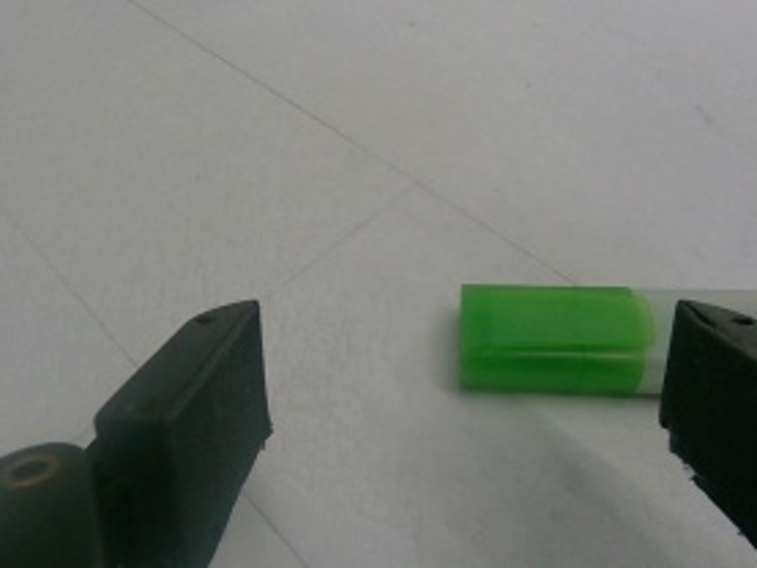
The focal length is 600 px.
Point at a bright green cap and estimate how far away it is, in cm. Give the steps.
Position in the image: (550, 339)
Edge pixels: (460, 337), (651, 341)
Size in the image = √((651 - 460)² + (341 - 337)²) = 191 px
Actual size ≈ 4.2 cm
Depth = focal length × actual size / size in the image = 600 × 4.2 / 191 = 13.2 cm
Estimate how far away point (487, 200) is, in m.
0.178
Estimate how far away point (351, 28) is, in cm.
23.4
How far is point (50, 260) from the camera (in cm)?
16.8
